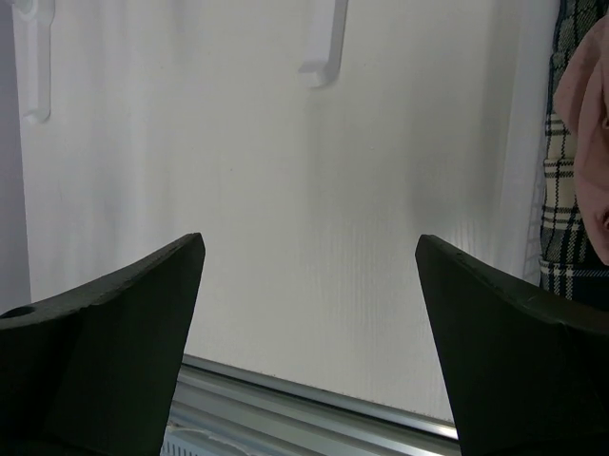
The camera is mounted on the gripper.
> Tell me whether the point at [346, 288] is closer to the camera than the point at [11, 196].
(A) No
(B) Yes
B
> Distance of the point at [456, 320] from the lens?
(A) 7 inches
(B) 3 inches
(C) 2 inches
(D) 5 inches
D
> Which one is deeper in the image, the point at [562, 416] or the point at [10, 126]?
(A) the point at [562, 416]
(B) the point at [10, 126]
B
